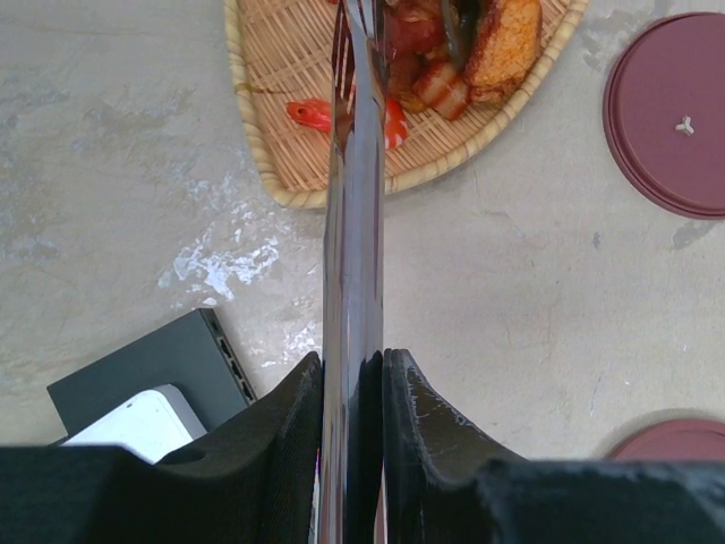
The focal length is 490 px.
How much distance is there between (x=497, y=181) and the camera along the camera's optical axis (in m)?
0.32

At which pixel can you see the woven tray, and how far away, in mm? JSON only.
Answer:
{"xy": [279, 67], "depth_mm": 313}

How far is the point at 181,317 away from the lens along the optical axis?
29.6 centimetres

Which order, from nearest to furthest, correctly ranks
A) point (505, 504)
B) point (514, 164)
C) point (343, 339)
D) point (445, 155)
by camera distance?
point (505, 504)
point (343, 339)
point (445, 155)
point (514, 164)

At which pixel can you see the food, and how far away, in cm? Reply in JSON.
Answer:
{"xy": [489, 45], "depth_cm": 27.8}

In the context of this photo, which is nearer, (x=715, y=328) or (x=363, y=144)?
(x=363, y=144)

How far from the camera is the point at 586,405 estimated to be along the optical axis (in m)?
0.31

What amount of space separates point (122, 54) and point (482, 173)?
0.26 metres

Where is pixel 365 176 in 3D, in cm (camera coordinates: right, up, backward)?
(0.1, 2.6, -13.5)

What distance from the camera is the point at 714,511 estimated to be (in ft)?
0.10

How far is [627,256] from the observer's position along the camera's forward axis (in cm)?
31.9

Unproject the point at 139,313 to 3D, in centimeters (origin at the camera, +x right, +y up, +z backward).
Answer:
(-14.3, -2.7, -32.1)

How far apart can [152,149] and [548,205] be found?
10.52 inches

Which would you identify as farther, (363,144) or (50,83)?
(50,83)

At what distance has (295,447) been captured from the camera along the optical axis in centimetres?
7.8

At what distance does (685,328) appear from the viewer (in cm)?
31.4

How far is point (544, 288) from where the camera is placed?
31.8cm

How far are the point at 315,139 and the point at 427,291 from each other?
120 millimetres

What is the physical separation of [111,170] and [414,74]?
0.21 metres
